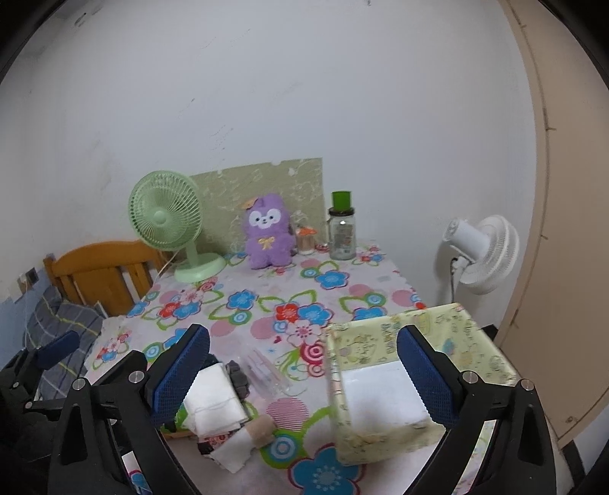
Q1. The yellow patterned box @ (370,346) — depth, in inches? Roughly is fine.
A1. 11 inches.

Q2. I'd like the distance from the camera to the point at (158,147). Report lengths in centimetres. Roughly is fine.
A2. 61 centimetres.

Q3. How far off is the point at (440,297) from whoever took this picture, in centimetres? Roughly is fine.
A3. 91 centimetres.

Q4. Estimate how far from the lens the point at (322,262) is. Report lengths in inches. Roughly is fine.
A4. 26 inches.

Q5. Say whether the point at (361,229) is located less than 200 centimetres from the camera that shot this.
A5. Yes.

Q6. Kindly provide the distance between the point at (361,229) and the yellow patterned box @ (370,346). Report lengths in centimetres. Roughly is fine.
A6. 54 centimetres.

